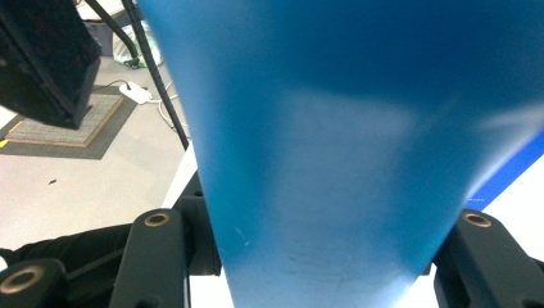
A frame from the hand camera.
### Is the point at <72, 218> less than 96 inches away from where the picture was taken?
Yes.

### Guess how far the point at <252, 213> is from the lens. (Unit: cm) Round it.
6 centimeters.

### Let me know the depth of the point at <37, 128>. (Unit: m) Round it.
1.60 meters.

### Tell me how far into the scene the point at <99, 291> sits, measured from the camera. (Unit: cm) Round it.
7 centimeters.

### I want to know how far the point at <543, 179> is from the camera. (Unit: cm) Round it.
38 centimeters.

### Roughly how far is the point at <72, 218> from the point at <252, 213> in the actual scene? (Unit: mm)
1389 millimeters.

